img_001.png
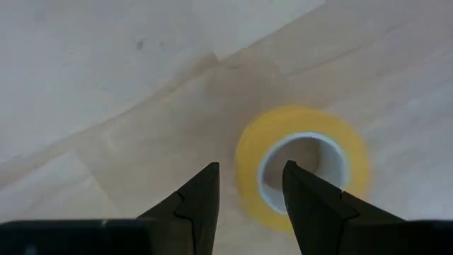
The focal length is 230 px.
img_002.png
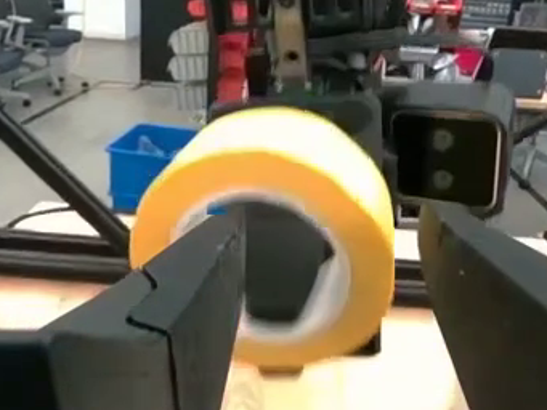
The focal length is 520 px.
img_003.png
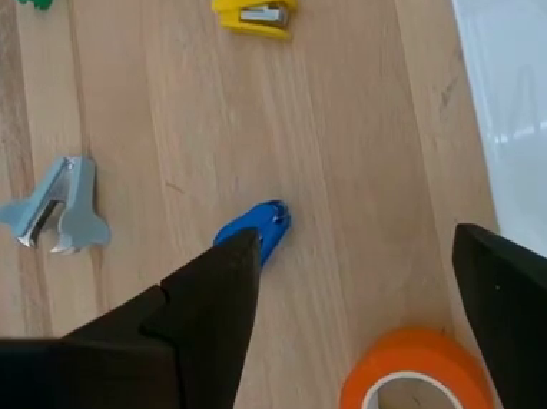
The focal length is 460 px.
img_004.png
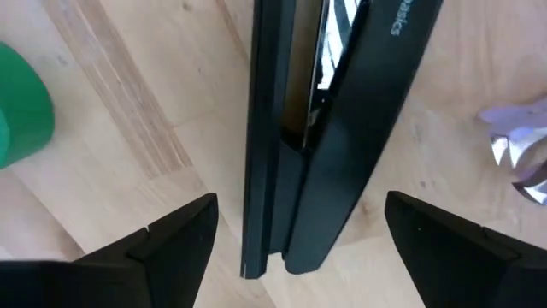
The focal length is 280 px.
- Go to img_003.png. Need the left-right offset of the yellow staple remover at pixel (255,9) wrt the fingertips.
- I'd say 3.7 centimeters to the left.
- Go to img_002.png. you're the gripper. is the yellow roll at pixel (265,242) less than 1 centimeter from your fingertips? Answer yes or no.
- No
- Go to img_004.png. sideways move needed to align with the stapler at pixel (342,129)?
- Roughly 1.4 centimeters to the right.
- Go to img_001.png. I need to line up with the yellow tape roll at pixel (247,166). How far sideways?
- For the yellow tape roll at pixel (247,166): 0.1 centimeters to the left.
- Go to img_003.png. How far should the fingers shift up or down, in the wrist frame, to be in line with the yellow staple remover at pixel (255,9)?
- Move 4.8 centimeters up.
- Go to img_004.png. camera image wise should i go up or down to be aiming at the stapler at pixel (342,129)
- Up, toward the stapler at pixel (342,129).
